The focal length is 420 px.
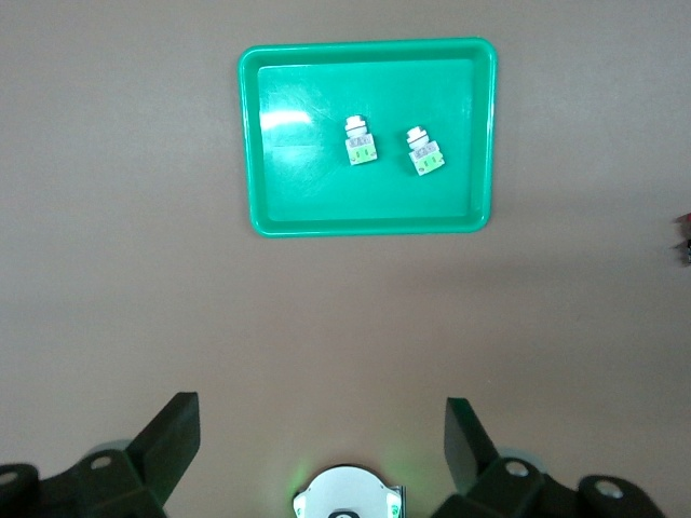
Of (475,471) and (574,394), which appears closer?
(475,471)

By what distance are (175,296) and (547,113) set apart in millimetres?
607

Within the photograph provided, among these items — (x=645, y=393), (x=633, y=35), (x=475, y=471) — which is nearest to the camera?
(x=475, y=471)

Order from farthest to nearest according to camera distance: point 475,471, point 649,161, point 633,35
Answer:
point 649,161 → point 633,35 → point 475,471

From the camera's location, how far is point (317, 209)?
0.612 metres

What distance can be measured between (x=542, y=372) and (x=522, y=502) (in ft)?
2.147

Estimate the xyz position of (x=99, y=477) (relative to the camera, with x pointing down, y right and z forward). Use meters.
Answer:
(0.051, -0.059, 0.098)

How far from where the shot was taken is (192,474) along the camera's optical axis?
73.1 centimetres

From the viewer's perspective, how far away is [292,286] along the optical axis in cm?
64.2

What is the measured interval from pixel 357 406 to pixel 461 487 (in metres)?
0.598

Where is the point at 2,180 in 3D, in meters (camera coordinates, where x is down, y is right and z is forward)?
(-0.121, -0.506, 0.606)

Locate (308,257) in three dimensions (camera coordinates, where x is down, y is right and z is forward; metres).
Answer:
(-0.009, -0.061, 0.630)

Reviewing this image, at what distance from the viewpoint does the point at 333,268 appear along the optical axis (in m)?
0.634

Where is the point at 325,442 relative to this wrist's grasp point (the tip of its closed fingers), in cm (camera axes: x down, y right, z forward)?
(24.4, -3.0, 54.7)

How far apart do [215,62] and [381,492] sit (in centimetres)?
72.6

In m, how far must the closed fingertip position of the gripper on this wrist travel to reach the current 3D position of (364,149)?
0.452

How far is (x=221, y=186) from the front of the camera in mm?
605

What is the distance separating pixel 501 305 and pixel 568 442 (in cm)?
28.3

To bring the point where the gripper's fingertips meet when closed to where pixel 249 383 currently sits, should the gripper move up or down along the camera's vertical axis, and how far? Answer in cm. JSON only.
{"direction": "down", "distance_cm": 13.4}

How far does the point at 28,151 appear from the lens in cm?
59.5

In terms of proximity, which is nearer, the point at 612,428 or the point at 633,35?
the point at 633,35

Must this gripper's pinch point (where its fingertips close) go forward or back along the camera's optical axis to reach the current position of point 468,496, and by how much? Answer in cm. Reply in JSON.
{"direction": "back", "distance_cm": 7.6}

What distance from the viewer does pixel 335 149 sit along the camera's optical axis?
1.935 ft

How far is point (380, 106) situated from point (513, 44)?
0.192 meters

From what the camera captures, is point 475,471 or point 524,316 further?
point 524,316

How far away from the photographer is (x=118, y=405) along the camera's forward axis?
0.697 m

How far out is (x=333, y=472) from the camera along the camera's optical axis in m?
0.716
